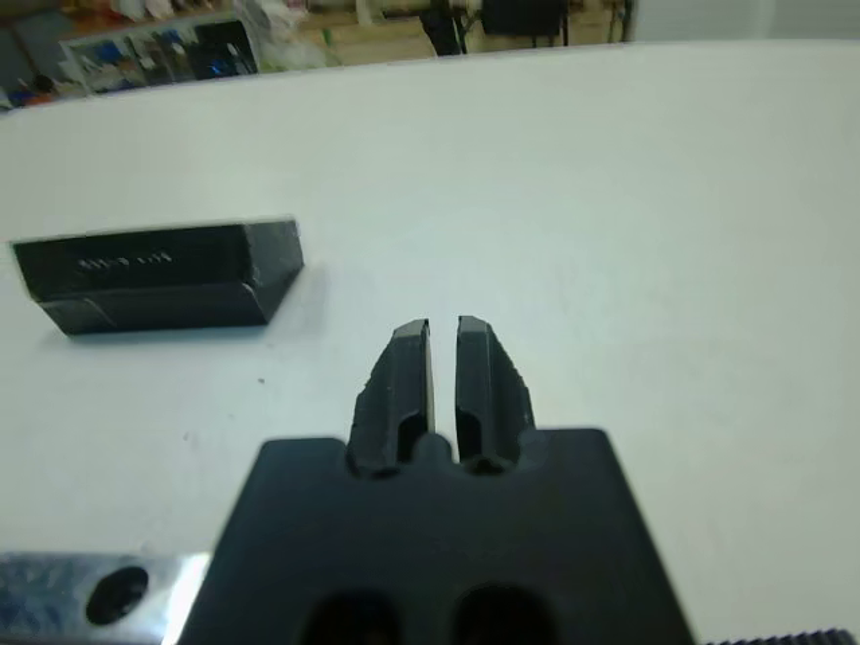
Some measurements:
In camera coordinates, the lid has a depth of 20.1 centimetres.
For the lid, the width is 5.5 centimetres.
